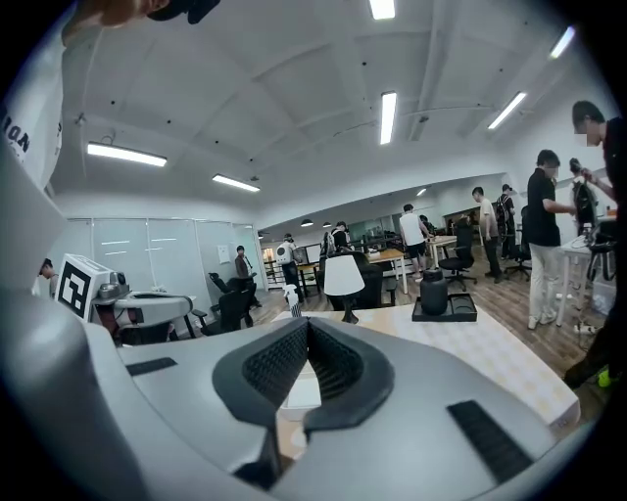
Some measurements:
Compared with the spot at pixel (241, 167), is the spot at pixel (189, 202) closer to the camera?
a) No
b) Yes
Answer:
b
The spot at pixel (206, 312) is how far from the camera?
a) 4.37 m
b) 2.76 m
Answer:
b
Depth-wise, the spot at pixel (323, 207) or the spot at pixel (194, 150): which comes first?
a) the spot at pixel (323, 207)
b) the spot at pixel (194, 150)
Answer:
b
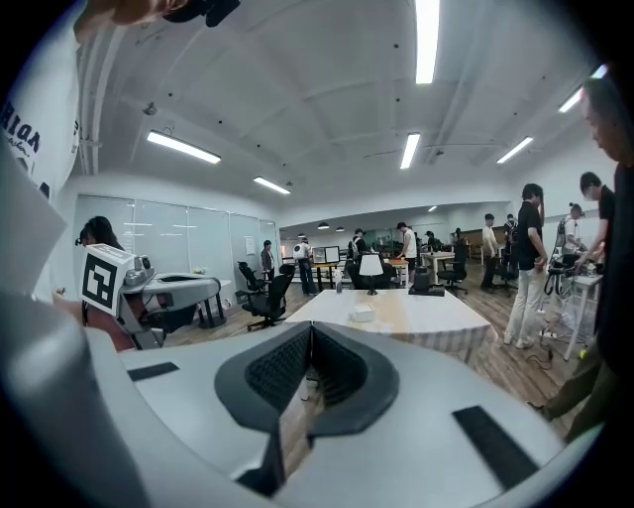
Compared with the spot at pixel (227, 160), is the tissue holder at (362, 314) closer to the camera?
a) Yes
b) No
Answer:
a
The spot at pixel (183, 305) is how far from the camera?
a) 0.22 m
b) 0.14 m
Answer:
b
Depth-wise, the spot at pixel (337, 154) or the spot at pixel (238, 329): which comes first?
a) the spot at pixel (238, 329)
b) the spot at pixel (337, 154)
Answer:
a
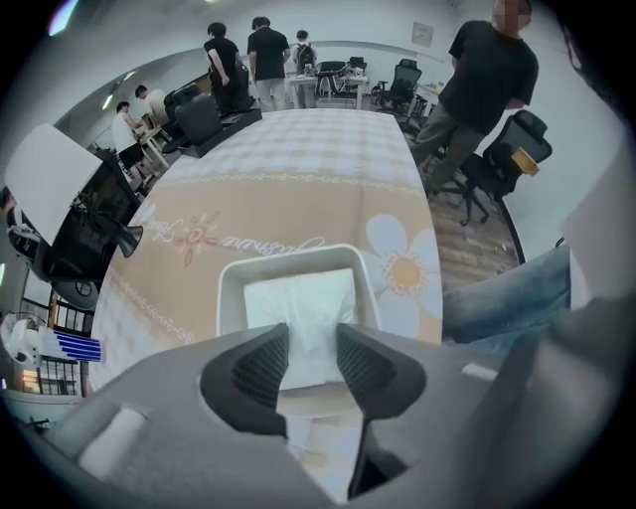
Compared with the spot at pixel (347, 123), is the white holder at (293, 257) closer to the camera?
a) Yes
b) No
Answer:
a
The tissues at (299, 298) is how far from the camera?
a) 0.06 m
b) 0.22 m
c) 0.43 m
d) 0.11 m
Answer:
d
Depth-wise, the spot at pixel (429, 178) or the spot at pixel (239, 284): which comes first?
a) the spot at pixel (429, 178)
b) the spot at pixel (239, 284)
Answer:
b
